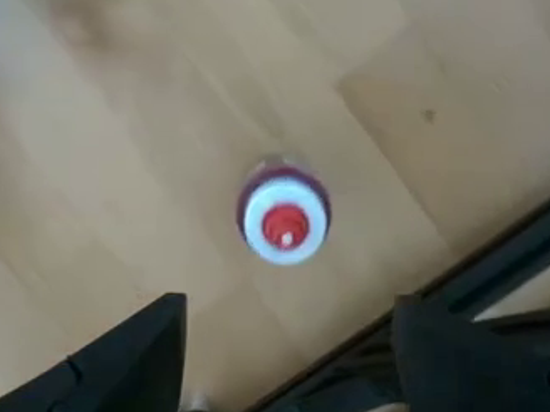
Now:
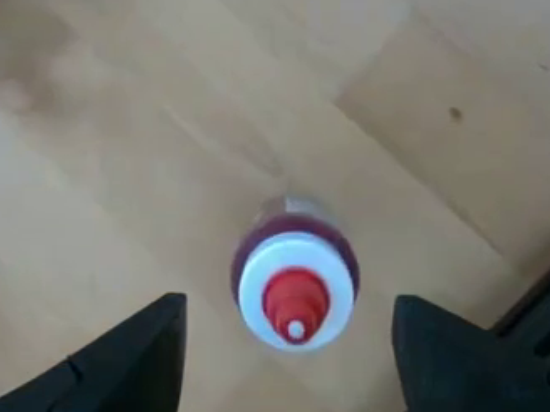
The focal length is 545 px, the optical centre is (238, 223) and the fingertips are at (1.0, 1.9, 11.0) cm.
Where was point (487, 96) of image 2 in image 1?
[456, 104]
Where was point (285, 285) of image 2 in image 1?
[280, 214]
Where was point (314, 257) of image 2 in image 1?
[302, 198]
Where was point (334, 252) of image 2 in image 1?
[317, 197]
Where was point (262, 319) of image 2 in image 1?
[260, 233]
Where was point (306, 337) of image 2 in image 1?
[291, 248]
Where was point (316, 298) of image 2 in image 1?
[300, 224]
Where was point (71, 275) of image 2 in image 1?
[92, 188]
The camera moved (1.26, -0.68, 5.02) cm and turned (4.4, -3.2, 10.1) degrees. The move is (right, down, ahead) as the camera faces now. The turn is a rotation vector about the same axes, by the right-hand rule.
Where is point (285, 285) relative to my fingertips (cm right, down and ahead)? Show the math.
In image 1: (280, 214)
Lens distortion: small
Without the rotation = (280, 214) rotated by (-4.4, 3.2, -10.1) degrees = (312, 246)
Parallax in y = 246 - 285 = -39 px
Pixels from centre = 246 - 223 = 23 px
Depth = (focal length * move down - pixels from centre * move ahead) / parallax = (545 * (-0.68) - 23 * 5.02) / (-39) = (-370.6 - 115.46) / (-39) = -486.06 / (-39) = 12.5 cm
Right of the camera = (x - centre x) * depth / focal length = (285 - 238) * 12.5 / 545 = 1.1 cm
Down from the camera = (y - centre y) * depth / focal length = (285 - 223) * 12.5 / 545 = 1.4 cm
From the fingertips = (right, down, depth) - fingertips = (1.1, 1.4, 12.5) - (1.0, 1.9, 11.0) = (0.1, -0.5, 1.5) cm
If I closed now, would that point be between the fingertips? no
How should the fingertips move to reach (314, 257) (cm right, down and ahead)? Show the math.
In image 1: (302, 198)
Lens distortion: small
Without the rotation = (302, 198) rotated by (-4.4, 3.2, -10.1) degrees = (331, 226)
Parallax in y = 226 - 257 = -31 px
Pixels from centre = 226 - 223 = 3 px
Depth = (focal length * move down - pixels from centre * move ahead) / parallax = (545 * (-0.68) - 3 * 5.02) / (-31) = (-370.6 - 15.06) / (-31) = -385.66 / (-31) = 12.4 cm
Right of the camera = (x - centre x) * depth / focal length = (314 - 238) * 12.4 / 545 = 1.7 cm
Down from the camera = (y - centre y) * depth / focal length = (257 - 223) * 12.4 / 545 = 0.8 cm
From the fingertips = (right, down, depth) - fingertips = (1.7, 0.8, 12.4) - (1.0, 1.9, 11.0) = (0.7, -1.1, 1.4) cm
If I closed now, would that point be between the fingertips? no
